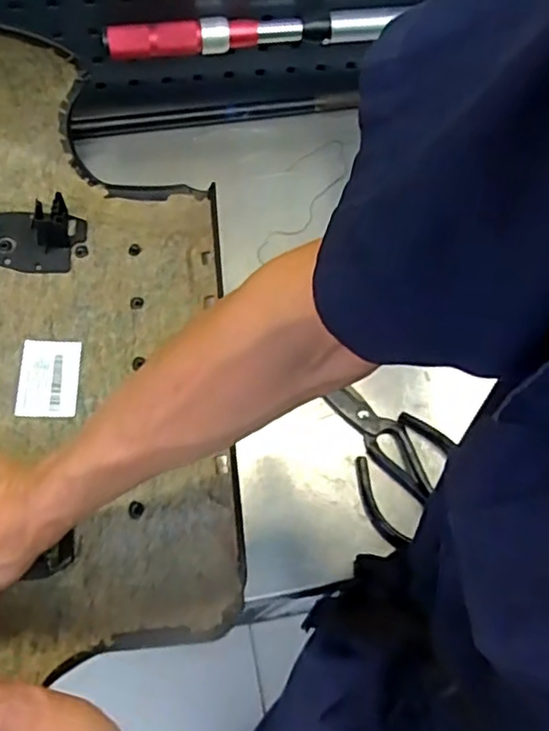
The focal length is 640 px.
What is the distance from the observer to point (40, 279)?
580 mm

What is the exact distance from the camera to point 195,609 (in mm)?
517

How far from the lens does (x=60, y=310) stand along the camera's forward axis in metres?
0.575

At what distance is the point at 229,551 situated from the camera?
0.517m

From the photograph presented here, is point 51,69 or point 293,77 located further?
point 293,77

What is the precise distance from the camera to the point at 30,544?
422 millimetres

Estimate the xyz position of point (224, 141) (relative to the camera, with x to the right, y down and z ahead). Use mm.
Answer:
(-59, -265, 723)

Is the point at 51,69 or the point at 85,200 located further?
the point at 85,200

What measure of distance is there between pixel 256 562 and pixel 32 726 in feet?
0.838

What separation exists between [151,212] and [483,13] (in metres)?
0.470

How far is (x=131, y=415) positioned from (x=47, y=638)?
0.229m

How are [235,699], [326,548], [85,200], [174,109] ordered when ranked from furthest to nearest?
[235,699] → [174,109] → [85,200] → [326,548]

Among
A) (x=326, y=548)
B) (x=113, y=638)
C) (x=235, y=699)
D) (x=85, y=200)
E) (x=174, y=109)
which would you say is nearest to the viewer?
(x=113, y=638)

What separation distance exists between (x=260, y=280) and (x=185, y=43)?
1.413ft

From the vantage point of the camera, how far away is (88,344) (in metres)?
0.570

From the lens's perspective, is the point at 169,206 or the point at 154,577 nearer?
the point at 154,577

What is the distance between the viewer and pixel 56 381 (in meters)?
0.550

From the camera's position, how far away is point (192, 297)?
0.582m

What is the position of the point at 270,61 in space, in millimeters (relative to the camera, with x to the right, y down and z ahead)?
(-5, -357, 710)

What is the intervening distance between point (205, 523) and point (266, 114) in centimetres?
47.6

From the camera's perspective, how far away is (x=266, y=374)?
0.314 m

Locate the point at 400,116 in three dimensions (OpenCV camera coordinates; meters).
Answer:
(0.054, -0.108, 0.269)

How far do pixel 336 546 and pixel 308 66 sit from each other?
52.8cm
